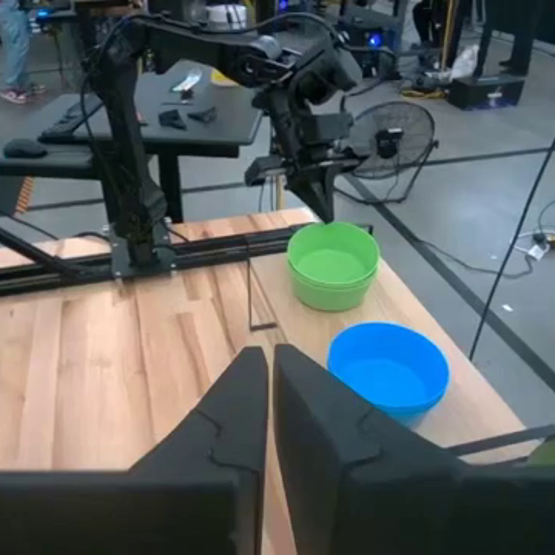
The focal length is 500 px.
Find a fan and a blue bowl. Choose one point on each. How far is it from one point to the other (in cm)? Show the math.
Fan: pixel (396, 124), depth ≈ 275.2 cm
Blue bowl: pixel (389, 363), depth ≈ 55.7 cm
Offset in the image plane ≈ 123.1 cm
Depth offset = 275.2 - 55.7 = 219.5 cm
Distance = sqrt(offset in the image plane^2 + depth offset^2) = sqrt(123.1^2 + 219.5^2) = 251.7 cm
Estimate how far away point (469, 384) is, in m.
0.55
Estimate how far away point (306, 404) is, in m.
0.08
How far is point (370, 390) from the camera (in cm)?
52.5
